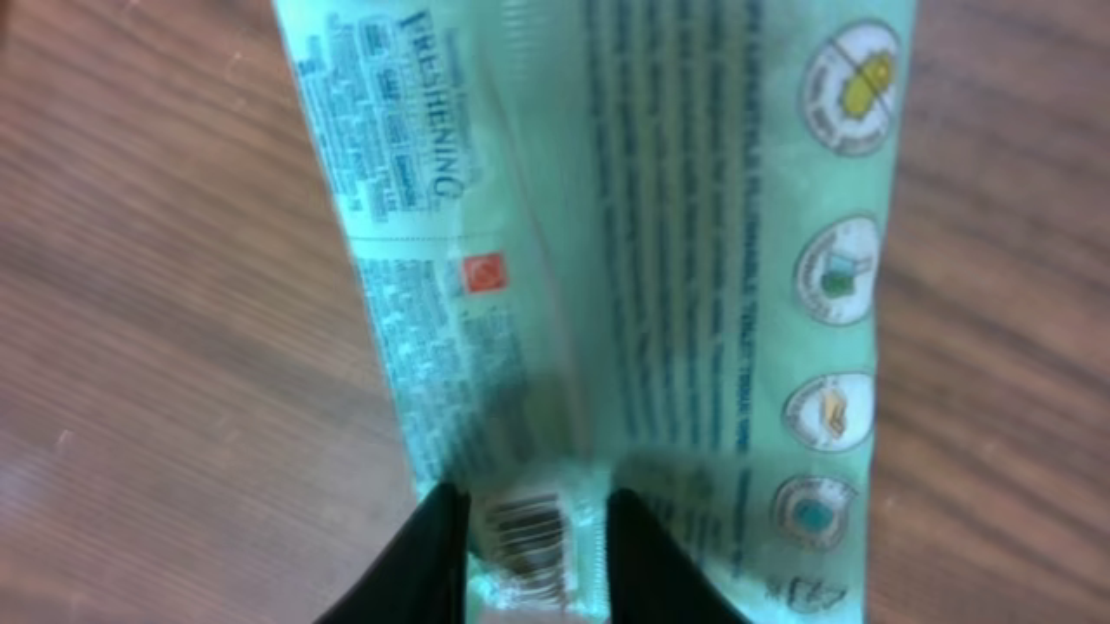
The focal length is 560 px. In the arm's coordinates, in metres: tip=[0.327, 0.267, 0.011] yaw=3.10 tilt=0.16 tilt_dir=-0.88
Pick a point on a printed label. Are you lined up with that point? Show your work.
Printed label: pixel (838, 262)
Where the gripper would land: (560, 455)
Offset right in the picture ≈ 0.045 m
Offset up in the picture ≈ 0.042 m
Picture right, in the arm's axes = (cos(yaw), sin(yaw)) = (cos(3.10), sin(3.10)) = (-0.999, 0.042)
Picture up, in the arm's axes = (-sin(yaw), cos(yaw)) = (-0.042, -0.999)
Move = offset right × picture right + offset up × picture up = 0.045 × (-0.999, 0.042) + 0.042 × (-0.042, -0.999) = (-0.047, -0.040) m
Target = tip + move = (0.327, 0.267) + (-0.047, -0.040) = (0.280, 0.227) m
Distance to move = √((-0.047)² + (-0.040)²) = 0.062 m
Lined up (within 0.02 m)? 0.062 ≥ 0.02, so no
